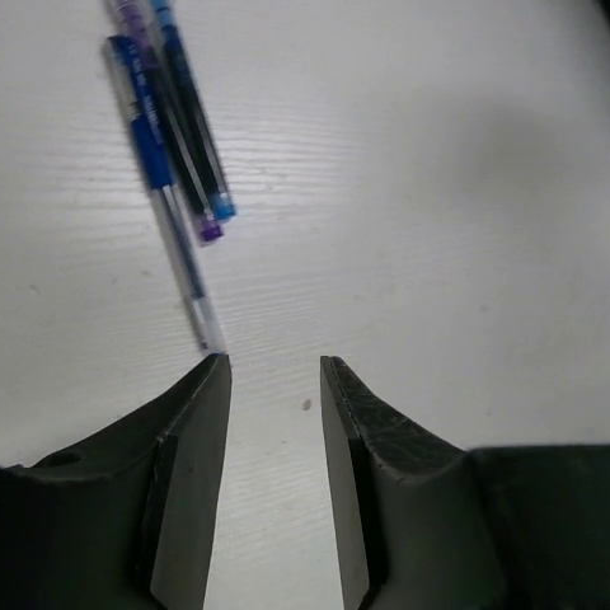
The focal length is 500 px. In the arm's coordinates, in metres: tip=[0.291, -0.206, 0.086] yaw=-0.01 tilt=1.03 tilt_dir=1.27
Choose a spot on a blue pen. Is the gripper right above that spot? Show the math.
Blue pen: pixel (118, 50)
Going straight down, the gripper lands at: (204, 360)
Gap right in the picture: about -0.039 m
Gap up in the picture: about 0.129 m
Picture right, in the arm's axes = (cos(yaw), sin(yaw)) = (cos(-0.01), sin(-0.01)) = (1.000, -0.010)
Picture up, in the arm's axes = (-sin(yaw), cos(yaw)) = (0.010, 1.000)
Move = gap right * picture right + gap up * picture up = -0.039 * (1.000, -0.010) + 0.129 * (0.010, 1.000) = (-0.038, 0.129) m
Target = tip + move = (0.291, -0.206) + (-0.038, 0.129) = (0.253, -0.077) m
Distance to move = sqrt((-0.038)^2 + 0.129^2) = 0.134 m
Lined up (within 0.02 m)? 0.134 >= 0.02, so no
